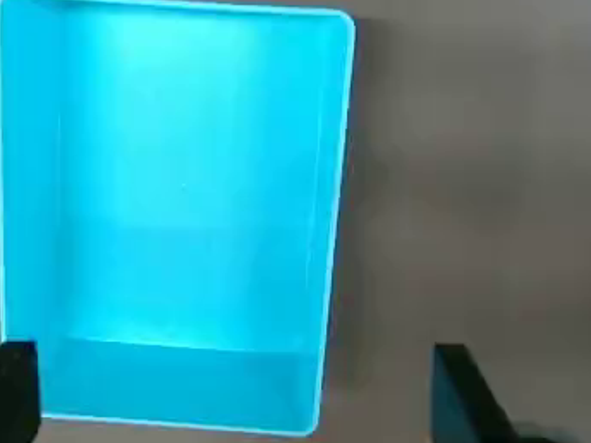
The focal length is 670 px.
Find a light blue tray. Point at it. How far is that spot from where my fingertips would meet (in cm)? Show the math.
Where the fingertips would meet: pixel (239, 354), depth ≈ 15.6 cm
Light blue tray: pixel (170, 133), depth ≈ 56.0 cm
Forward = object depth - fingertip depth = 56.0 - 15.6 = 40.4 cm
Right of the fingertips ≈ -7.8 cm
Down from the fingertips ≈ -5.5 cm
Distance = sqrt(forward^2 + right^2 + down^2) = sqrt(40.4^2 + (-7.8)^2 + (-5.5)^2) = 41.5 cm
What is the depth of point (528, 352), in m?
0.595
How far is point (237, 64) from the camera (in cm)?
54.7
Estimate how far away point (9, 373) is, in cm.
12.6
